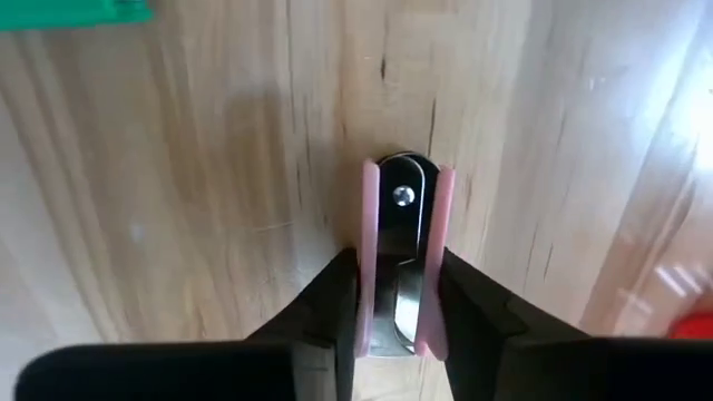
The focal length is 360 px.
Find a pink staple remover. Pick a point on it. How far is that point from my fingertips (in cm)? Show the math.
Where the fingertips would meet: pixel (399, 264), depth ~ 10.9 cm
Pink staple remover: pixel (407, 187), depth ~ 8.9 cm
Ahead = object depth - fingertip depth = 8.9 - 10.9 = -2.0 cm
Right of the fingertips ~ 0.0 cm
Down from the fingertips ~ -2.2 cm
Distance = sqrt(ahead**2 + right**2 + down**2) = sqrt((-2.0)**2 + 0.0**2 + (-2.2)**2) = 3.0 cm
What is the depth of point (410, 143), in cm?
9.0
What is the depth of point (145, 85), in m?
0.077
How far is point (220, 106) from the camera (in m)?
0.081
